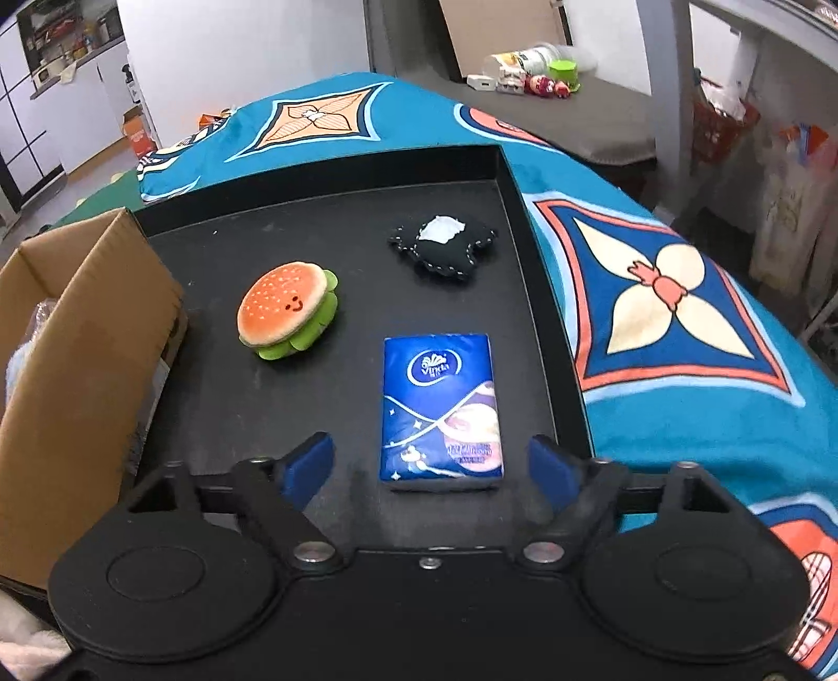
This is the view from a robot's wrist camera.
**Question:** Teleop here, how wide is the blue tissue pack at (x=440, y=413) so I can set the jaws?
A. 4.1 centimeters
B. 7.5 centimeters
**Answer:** A. 4.1 centimeters

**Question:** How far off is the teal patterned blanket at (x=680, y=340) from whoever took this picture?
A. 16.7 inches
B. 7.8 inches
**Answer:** B. 7.8 inches

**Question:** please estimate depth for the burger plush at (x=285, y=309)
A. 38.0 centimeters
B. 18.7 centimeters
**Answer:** B. 18.7 centimeters

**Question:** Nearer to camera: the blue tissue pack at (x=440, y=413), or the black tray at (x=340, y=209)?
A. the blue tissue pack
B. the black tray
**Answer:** A. the blue tissue pack

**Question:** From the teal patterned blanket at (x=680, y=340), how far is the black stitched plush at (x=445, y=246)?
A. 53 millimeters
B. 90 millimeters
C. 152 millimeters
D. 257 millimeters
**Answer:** C. 152 millimeters

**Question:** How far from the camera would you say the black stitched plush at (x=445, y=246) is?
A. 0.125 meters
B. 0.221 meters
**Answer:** B. 0.221 meters

